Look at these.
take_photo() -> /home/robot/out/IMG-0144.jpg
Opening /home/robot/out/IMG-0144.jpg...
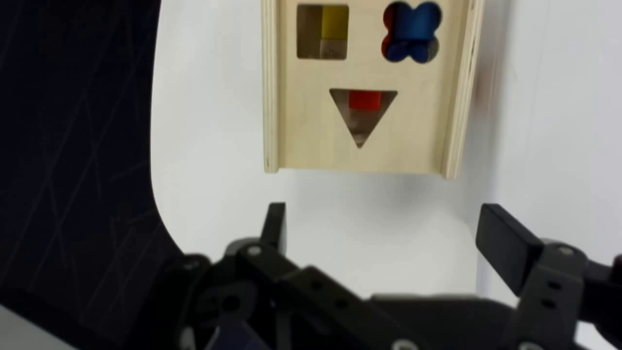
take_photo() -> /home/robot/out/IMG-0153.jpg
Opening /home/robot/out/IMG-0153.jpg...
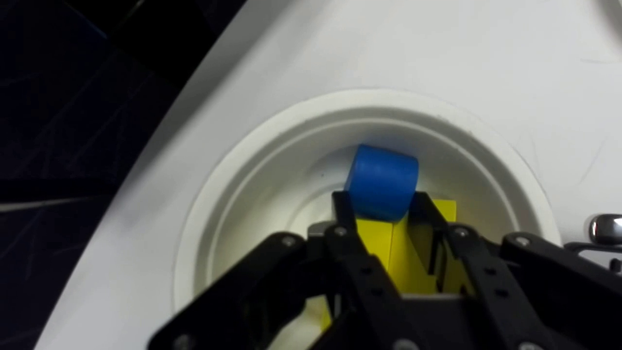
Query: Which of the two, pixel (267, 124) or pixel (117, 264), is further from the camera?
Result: pixel (117, 264)
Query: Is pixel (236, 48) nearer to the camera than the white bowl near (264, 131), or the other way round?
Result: white bowl near (264, 131)
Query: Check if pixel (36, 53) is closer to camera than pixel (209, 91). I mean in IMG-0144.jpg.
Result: No.
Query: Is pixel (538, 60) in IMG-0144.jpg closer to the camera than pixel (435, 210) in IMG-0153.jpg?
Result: No.
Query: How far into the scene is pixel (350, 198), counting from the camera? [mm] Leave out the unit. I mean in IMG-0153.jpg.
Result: 160
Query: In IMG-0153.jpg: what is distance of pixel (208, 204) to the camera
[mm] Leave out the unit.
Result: 146
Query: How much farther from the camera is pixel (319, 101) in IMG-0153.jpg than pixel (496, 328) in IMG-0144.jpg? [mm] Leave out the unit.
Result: 61
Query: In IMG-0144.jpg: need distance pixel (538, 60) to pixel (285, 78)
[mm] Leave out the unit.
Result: 247
